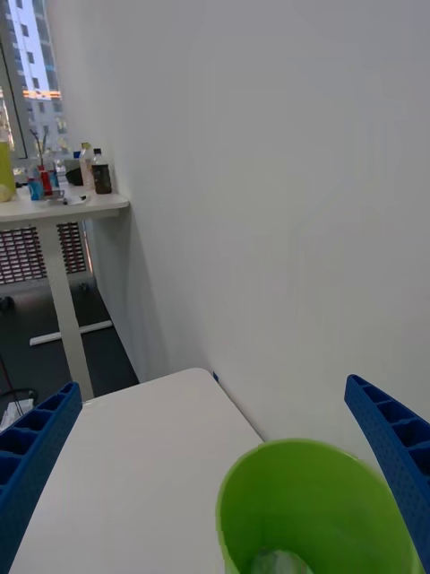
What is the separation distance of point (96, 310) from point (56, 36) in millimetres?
1967

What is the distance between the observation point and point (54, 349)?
2.544 metres

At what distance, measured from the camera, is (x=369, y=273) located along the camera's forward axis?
367 mm

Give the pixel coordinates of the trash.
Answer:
(280,564)

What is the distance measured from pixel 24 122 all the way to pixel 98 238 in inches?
34.31

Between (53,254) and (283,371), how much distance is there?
109.9cm

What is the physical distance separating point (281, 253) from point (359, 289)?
0.144 meters

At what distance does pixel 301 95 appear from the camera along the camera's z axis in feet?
1.337

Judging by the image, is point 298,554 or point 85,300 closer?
point 298,554

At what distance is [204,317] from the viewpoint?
83.7cm

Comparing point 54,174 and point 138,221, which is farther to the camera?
point 54,174

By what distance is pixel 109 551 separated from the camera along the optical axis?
48.1cm

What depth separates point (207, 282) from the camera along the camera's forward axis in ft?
2.553

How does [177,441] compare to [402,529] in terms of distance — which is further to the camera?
[177,441]

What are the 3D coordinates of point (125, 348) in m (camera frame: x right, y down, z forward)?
(-0.556, 0.383, 2.298)

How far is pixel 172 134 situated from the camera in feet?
2.620

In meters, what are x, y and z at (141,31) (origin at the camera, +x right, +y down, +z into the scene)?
(-0.171, -0.627, 0.846)

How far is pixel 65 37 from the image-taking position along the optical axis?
188.1 centimetres
